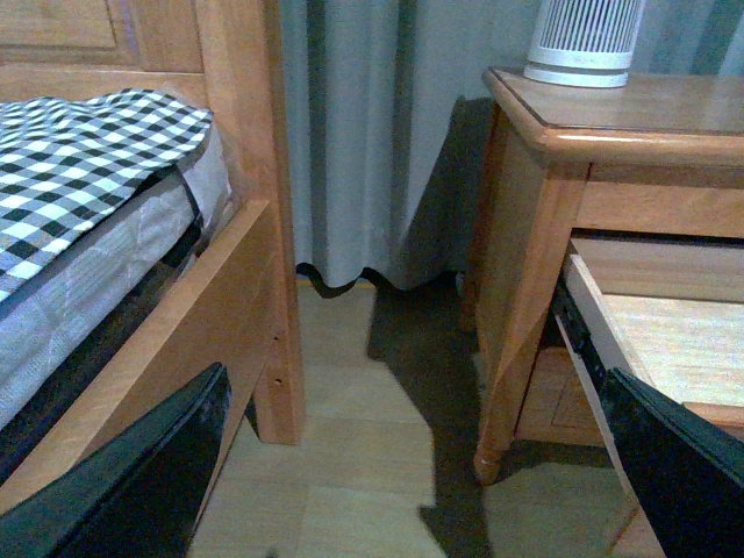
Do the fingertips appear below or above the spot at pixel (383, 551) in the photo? The fingertips appear above the spot at pixel (383, 551) in the photo.
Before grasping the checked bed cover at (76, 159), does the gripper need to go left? Yes
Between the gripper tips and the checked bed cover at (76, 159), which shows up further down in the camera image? In the camera image, the gripper tips appear further down.
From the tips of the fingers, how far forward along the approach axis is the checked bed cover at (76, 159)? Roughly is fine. Along where the gripper points, the separation between its tips and the checked bed cover at (76, 159) is 22 cm.
